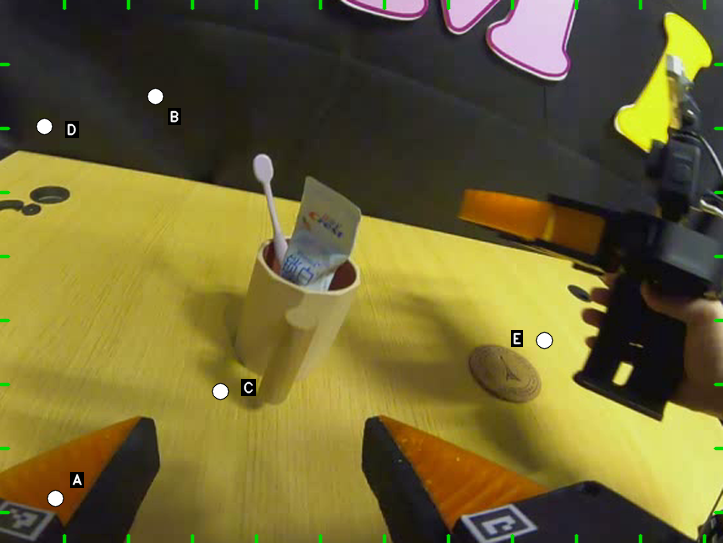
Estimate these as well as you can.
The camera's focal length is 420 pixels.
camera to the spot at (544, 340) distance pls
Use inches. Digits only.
19.2
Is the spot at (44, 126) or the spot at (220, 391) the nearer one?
spot at (220, 391)
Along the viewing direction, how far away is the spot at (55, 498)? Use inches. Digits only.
2.8
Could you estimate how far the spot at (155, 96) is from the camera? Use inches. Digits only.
17.0
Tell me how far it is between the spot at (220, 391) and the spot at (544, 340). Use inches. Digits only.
15.6
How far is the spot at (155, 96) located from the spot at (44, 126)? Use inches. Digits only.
7.2
